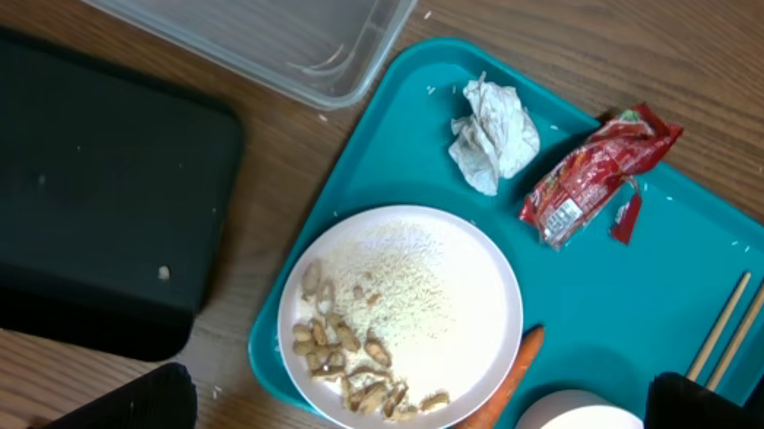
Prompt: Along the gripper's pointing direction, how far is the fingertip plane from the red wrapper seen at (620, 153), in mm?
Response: ~271 millimeters

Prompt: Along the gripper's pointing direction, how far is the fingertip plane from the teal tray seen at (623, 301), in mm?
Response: ~261 millimeters

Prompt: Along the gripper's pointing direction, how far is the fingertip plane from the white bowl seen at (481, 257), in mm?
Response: ~247 millimeters

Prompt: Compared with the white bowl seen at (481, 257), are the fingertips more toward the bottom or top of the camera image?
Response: bottom

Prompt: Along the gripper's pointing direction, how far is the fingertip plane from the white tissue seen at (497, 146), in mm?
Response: ~247 millimeters

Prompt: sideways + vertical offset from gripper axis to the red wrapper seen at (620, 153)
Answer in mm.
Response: right 148 millimeters, down 37 millimeters

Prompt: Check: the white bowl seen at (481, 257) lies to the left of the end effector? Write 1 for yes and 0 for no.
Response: 0

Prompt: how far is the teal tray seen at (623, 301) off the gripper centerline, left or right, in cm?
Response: right 17.0 centimeters

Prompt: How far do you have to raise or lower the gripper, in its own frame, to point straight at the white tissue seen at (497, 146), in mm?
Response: down 25 millimeters

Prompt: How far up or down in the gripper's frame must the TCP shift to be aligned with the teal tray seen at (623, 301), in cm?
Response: down 16.4 centimeters

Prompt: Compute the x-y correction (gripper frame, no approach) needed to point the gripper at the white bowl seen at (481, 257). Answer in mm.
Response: right 46 millimeters, down 113 millimeters

